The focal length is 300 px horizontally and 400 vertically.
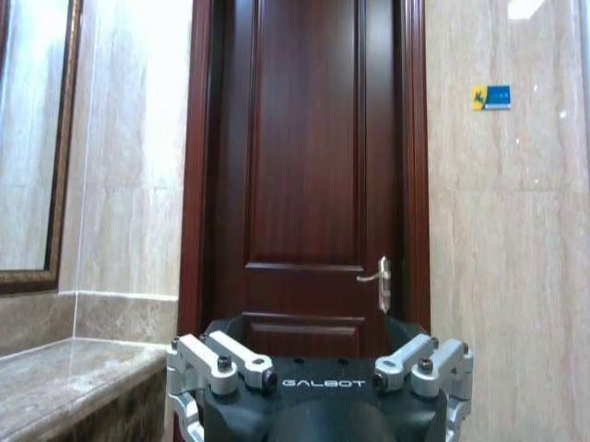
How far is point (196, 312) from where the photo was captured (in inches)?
39.19

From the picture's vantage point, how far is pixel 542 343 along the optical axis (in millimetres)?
925

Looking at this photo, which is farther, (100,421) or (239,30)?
(239,30)

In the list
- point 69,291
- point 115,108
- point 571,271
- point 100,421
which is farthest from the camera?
point 115,108

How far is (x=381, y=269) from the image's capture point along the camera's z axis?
1.07 m

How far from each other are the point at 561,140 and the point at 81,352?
1.60 metres

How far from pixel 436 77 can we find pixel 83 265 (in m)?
1.36

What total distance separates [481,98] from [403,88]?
0.843 ft

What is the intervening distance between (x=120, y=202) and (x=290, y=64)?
29.86 inches

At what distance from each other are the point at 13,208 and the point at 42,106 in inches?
11.97

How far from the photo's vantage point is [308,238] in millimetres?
1105

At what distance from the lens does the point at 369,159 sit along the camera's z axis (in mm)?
1112

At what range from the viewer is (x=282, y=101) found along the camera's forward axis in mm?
1155

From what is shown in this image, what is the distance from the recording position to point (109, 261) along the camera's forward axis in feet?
3.60

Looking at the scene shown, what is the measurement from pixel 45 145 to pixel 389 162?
1270 mm

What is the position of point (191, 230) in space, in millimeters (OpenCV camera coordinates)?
(-369, 13, 1011)

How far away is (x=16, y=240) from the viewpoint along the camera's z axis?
3.535 ft

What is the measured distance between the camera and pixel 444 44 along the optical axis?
1026 mm

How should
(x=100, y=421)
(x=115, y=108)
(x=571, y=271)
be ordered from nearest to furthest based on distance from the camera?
(x=100, y=421), (x=571, y=271), (x=115, y=108)

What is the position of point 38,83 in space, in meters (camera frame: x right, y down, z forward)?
(-0.997, -0.406, 1.126)

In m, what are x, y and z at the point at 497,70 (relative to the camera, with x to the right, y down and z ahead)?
(0.668, -0.394, 1.005)

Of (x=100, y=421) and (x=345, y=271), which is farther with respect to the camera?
(x=345, y=271)
